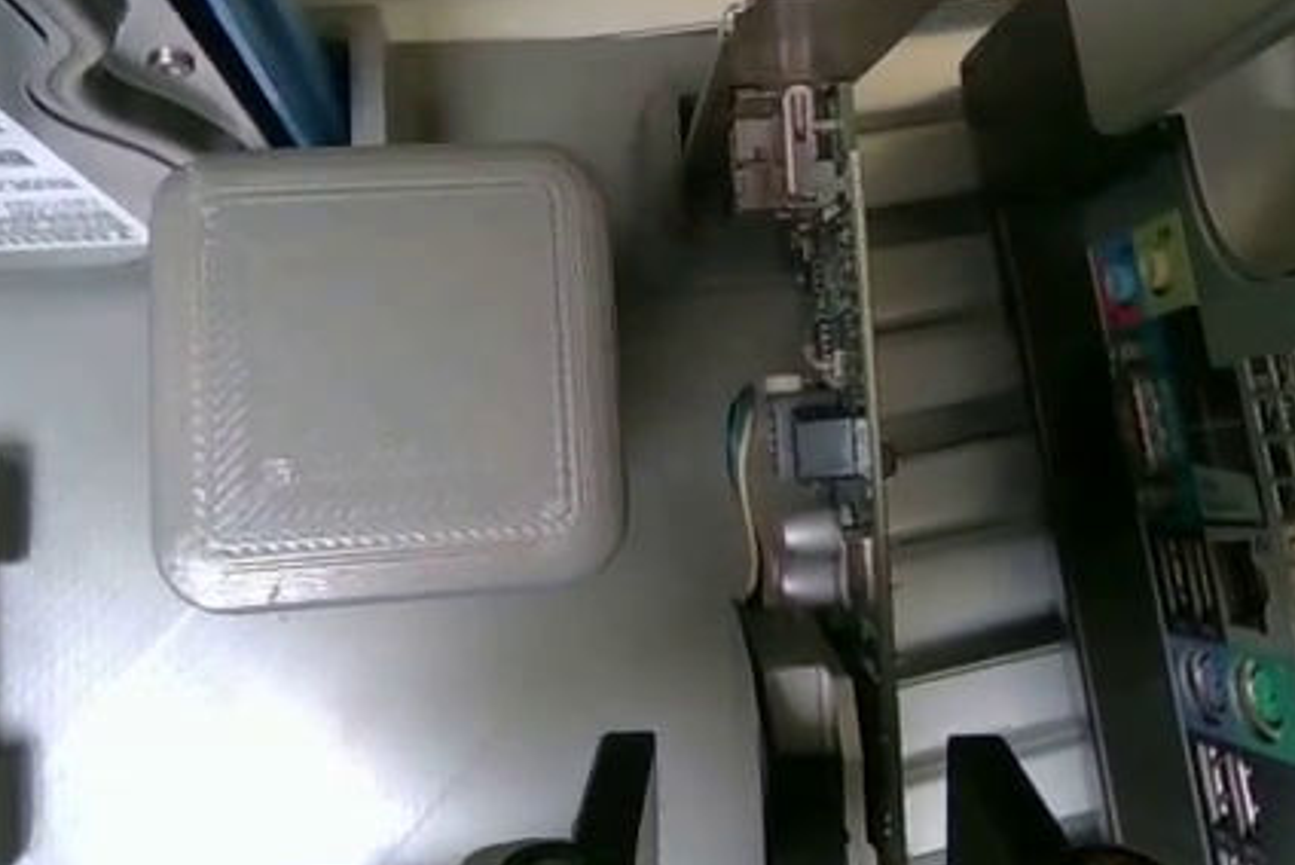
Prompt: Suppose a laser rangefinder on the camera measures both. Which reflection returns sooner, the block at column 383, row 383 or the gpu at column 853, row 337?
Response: the block

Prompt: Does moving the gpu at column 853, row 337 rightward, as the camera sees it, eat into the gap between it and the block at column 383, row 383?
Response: no

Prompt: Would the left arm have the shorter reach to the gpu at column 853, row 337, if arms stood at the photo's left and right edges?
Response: no

